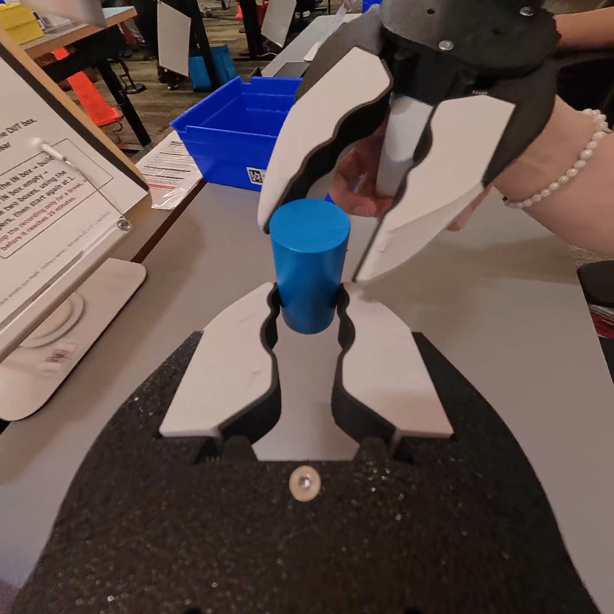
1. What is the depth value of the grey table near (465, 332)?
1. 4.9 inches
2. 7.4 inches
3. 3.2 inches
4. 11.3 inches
4.
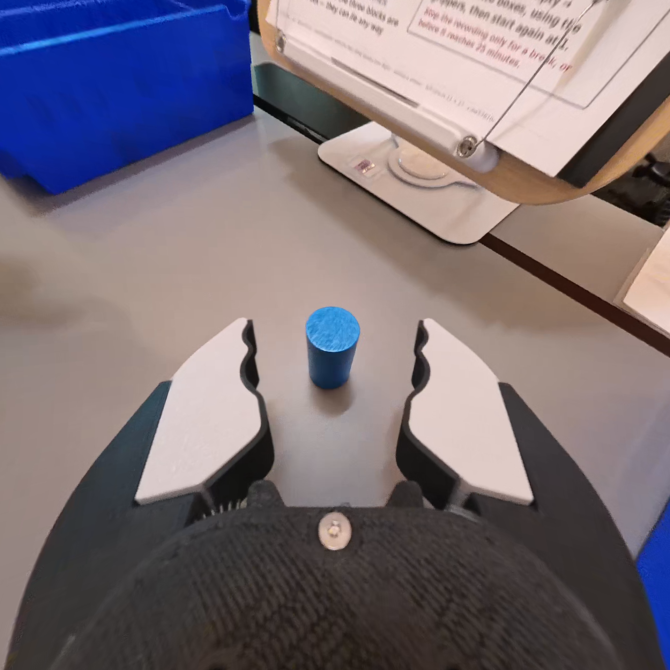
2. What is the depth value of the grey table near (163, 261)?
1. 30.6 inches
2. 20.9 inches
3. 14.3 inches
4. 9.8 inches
4.
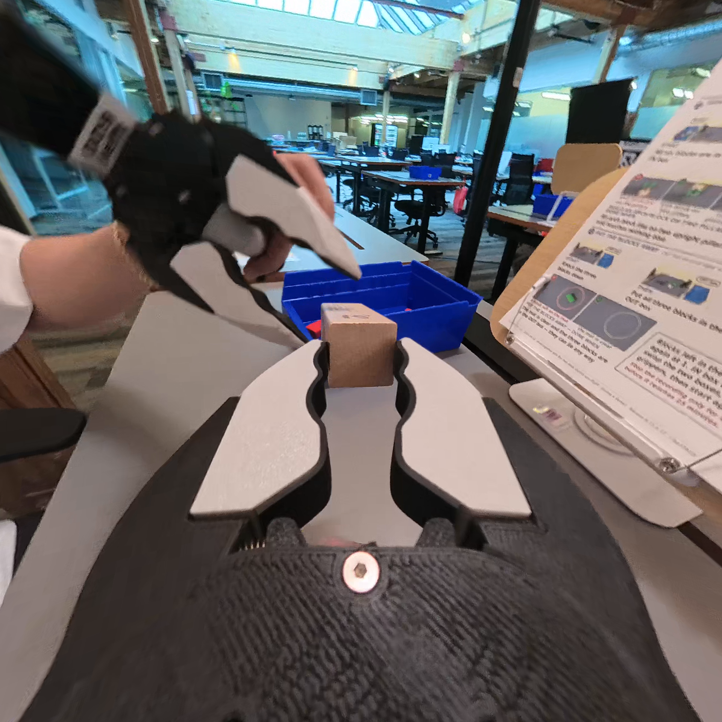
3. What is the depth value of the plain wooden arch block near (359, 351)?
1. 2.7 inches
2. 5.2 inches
2.
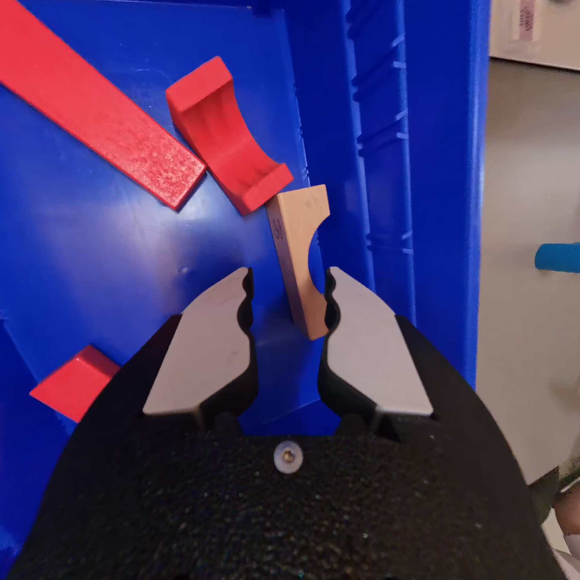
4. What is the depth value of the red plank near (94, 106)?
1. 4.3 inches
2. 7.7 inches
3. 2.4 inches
1.
